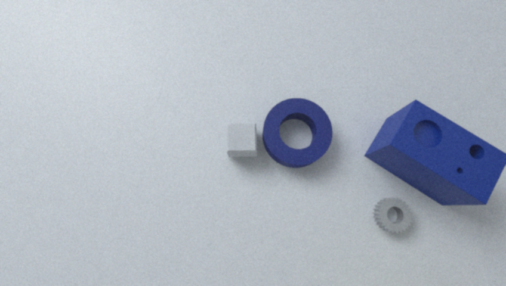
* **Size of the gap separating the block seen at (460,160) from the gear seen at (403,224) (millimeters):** 18
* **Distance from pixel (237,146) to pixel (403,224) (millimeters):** 151
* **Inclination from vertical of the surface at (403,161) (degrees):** 0
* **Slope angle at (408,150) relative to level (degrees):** 0
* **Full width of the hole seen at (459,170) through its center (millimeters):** 5
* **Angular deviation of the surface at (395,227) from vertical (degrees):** 89
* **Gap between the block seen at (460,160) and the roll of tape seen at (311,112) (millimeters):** 35
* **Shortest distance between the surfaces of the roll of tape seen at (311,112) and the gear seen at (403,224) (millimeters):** 62
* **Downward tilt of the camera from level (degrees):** 78
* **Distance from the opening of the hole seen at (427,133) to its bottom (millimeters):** 5
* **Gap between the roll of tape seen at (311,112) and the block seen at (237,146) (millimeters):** 6
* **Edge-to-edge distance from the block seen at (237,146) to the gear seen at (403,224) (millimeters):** 111
